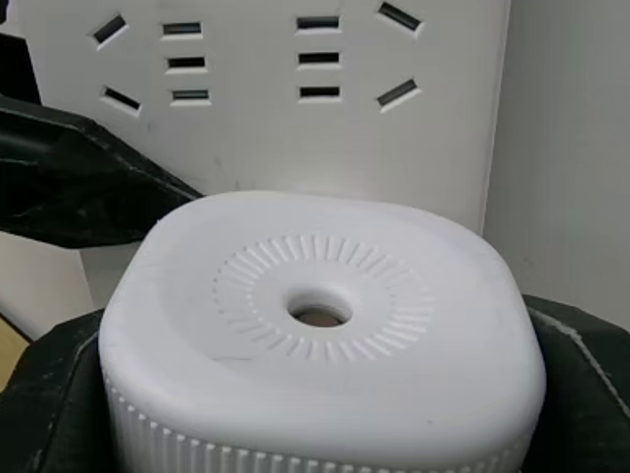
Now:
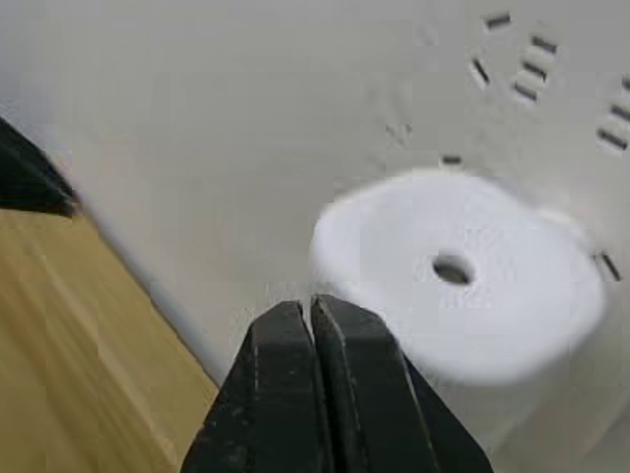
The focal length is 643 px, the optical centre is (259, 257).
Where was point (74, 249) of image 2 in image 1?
out of view
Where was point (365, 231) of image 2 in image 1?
moved
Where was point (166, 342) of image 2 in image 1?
hidden
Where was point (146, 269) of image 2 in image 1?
[18, 315]
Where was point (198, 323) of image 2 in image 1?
hidden
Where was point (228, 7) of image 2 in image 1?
out of view
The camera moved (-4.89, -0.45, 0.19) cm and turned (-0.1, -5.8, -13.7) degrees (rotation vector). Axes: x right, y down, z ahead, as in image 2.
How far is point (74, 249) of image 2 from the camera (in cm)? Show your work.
In image 1: out of view, so can't triangulate
Depth ≈ 50.6 cm
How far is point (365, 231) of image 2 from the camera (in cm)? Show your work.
In image 1: it moved, so can't triangulate
Depth ≈ 13.1 cm
